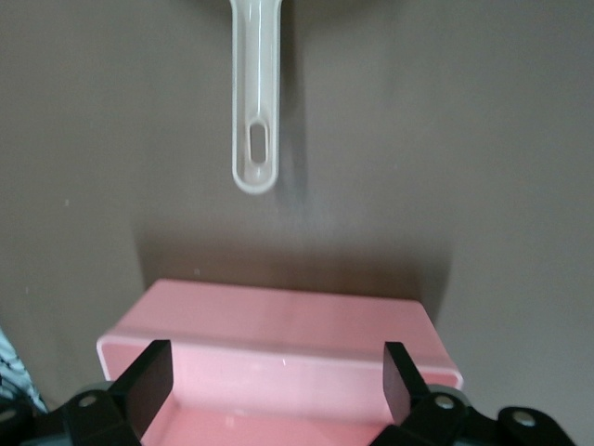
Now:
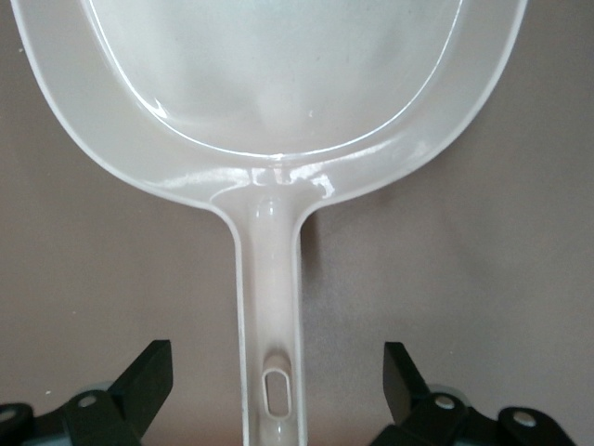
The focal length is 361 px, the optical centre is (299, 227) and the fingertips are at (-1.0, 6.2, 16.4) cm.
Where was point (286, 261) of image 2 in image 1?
[269, 31]
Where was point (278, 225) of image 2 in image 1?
[265, 4]
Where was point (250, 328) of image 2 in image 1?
[241, 91]
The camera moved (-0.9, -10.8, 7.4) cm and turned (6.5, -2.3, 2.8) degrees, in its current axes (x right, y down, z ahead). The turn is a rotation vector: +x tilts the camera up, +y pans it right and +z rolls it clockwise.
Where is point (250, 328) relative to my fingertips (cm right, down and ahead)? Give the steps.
In image 1: (241, 91)
Lens distortion: small
Corrected for the turn = (241, 91) rotated by (-6.5, 2.3, -2.8) degrees = (252, 139)
Disparity in y = 139 - 328 = -189 px
Pixels from centre = 139 - 227 = -88 px
Depth = (focal length * move down - pixels from centre * move ahead) / disparity = (361 * (-10.8) - (-88) * 7.4) / (-189) = (-3898.8 - (-651.2)) / (-189) = -3247.6 / (-189) = 17.2 cm
Right of the camera = (x - centre x) * depth / focal length = (250 - 299) * 17.2 / 361 = -2.3 cm
Down from the camera = (y - centre y) * depth / focal length = (328 - 227) * 17.2 / 361 = 4.8 cm
From the fingertips = (right, down, depth) - fingertips = (-2.3, 4.8, 17.2) - (-1.0, 6.2, 16.4) = (-1.3, -1.4, 0.8) cm
Is that point where the fingertips would close? maybe
